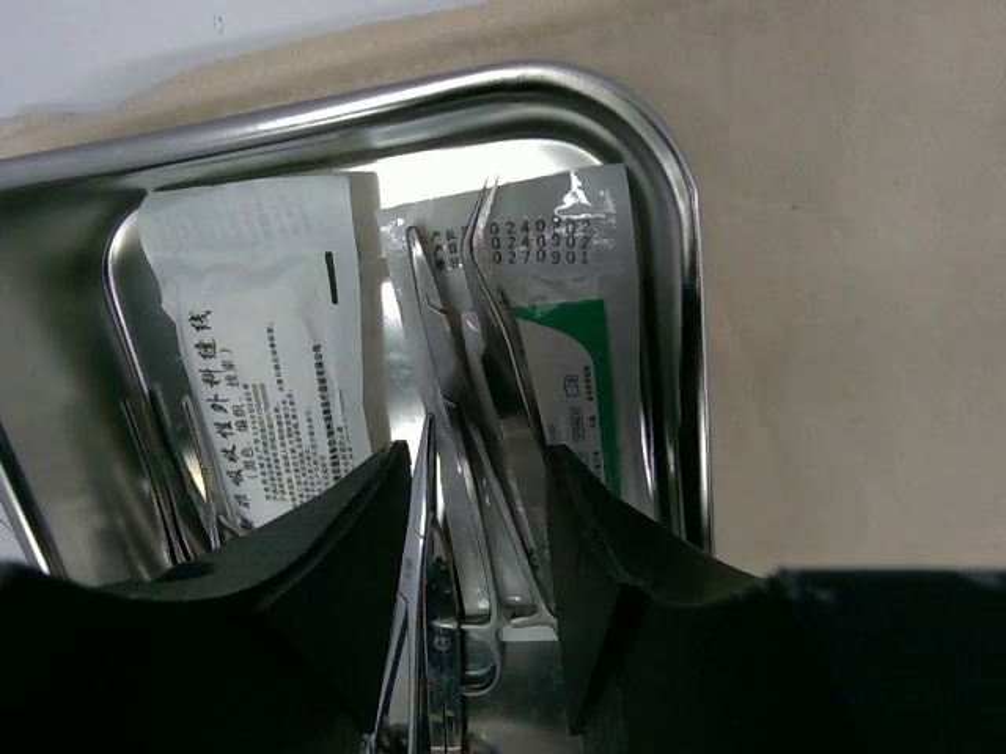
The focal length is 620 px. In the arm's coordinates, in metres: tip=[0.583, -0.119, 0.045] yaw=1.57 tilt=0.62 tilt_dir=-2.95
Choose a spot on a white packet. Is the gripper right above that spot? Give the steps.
White packet: pixel (269, 379)
Spot straight below the gripper: (486, 439)
Error right in the image ≈ -0.058 m
Error up in the image ≈ 0.013 m
Image right, in the arm's axes = (cos(yaw), sin(yaw)) = (cos(1.57), sin(1.57)) = (0.001, 1.000)
Image up, in the arm's axes = (-sin(yaw), cos(yaw)) = (-1.000, 0.001)
Move = error right × image right + error up × image up = -0.058 × (0.001, 1.000) + 0.013 × (-1.000, 0.001) = (-0.013, -0.058) m
New position = tip + move = (0.583, -0.119) + (-0.013, -0.058) = (0.570, -0.177) m
Distance to move = √((-0.013)² + (-0.058)²) = 0.059 m
Lined up (within 0.02 m)? 0.059 ≥ 0.02, so no
